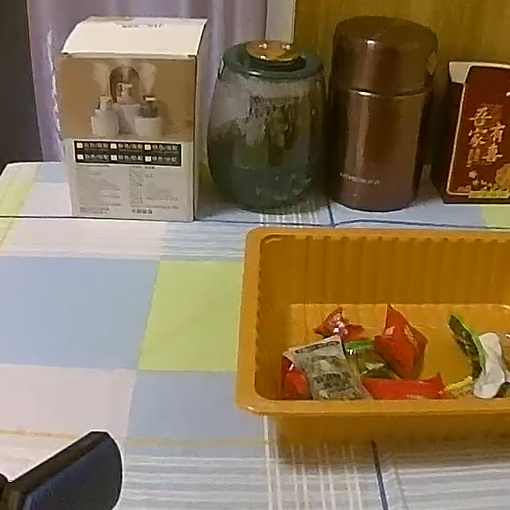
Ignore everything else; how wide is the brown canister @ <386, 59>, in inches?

3.9 inches

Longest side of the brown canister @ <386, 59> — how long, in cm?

20.9 centimetres

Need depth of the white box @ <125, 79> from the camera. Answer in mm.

574 millimetres

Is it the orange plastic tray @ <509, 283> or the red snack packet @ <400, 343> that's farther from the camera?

the orange plastic tray

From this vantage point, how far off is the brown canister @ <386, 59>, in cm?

63.2 centimetres

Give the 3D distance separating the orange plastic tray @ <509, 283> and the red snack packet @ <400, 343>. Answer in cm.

14.6 centimetres

